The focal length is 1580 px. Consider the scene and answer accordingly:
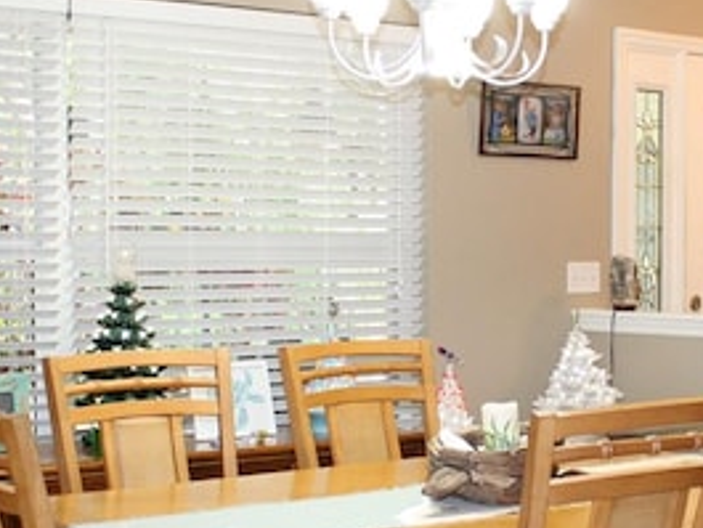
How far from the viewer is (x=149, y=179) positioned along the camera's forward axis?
16.0 ft

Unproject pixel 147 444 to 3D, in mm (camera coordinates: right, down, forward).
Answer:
(-464, 412, 3641)

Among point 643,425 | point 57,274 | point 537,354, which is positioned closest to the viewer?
point 643,425

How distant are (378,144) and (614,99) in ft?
3.36

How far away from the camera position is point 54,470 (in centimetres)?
399

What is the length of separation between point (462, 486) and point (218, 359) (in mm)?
810

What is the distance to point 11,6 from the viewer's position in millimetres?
4588

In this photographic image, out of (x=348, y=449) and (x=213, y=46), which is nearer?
(x=348, y=449)

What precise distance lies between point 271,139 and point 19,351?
1.07 metres

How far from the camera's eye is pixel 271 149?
5120 millimetres

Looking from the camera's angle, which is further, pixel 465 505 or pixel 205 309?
pixel 205 309

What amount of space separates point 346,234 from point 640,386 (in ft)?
3.96

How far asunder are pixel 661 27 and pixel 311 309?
1.84m

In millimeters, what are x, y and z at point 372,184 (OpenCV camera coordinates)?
(73, -266, 5336)

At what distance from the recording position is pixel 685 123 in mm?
6088

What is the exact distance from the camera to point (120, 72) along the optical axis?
15.8 feet

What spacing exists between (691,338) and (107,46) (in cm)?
216

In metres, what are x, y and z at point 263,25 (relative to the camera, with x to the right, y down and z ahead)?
(-0.27, -0.75, 5.06)

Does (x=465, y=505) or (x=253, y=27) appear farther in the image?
(x=253, y=27)

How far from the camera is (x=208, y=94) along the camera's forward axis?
498 centimetres

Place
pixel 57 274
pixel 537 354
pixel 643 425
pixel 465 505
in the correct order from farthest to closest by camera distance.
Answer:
pixel 537 354 > pixel 57 274 > pixel 465 505 > pixel 643 425

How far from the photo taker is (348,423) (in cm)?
393

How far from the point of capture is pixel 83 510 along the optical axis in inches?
121
